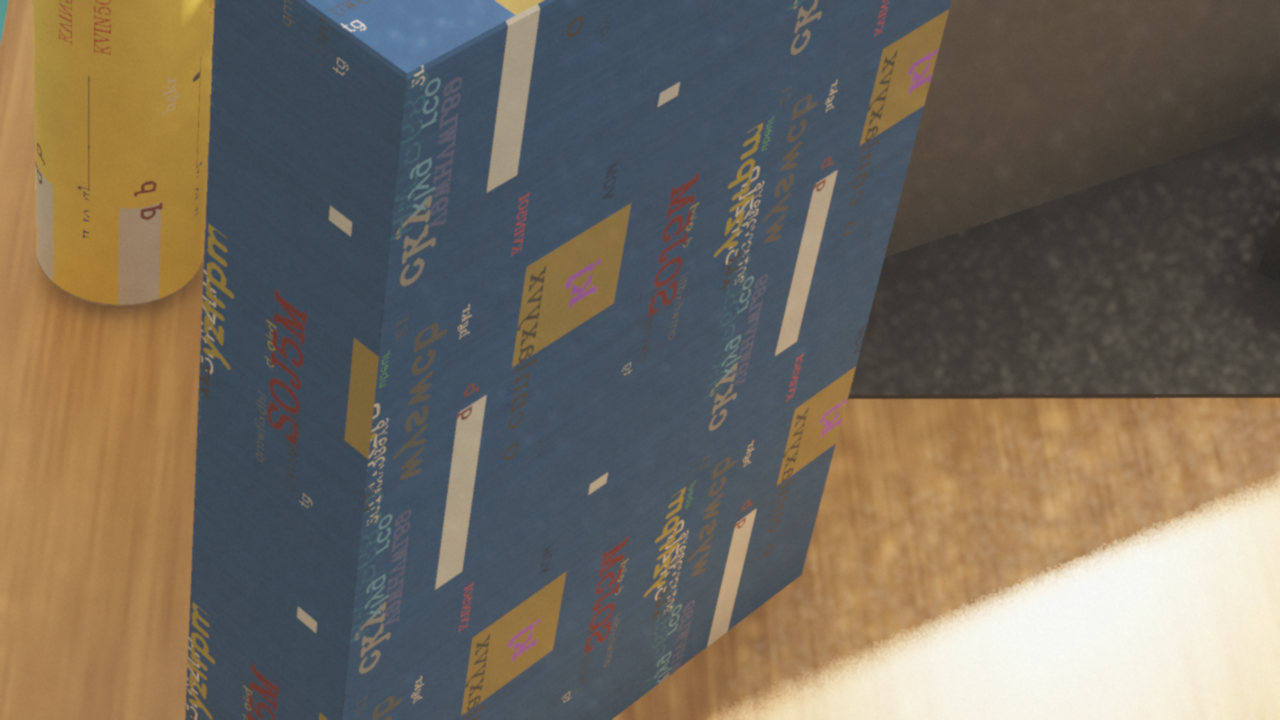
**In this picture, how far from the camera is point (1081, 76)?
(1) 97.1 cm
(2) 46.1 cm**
1

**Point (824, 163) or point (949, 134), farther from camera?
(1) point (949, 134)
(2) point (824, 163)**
1

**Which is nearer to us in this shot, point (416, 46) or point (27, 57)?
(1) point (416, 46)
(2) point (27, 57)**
1

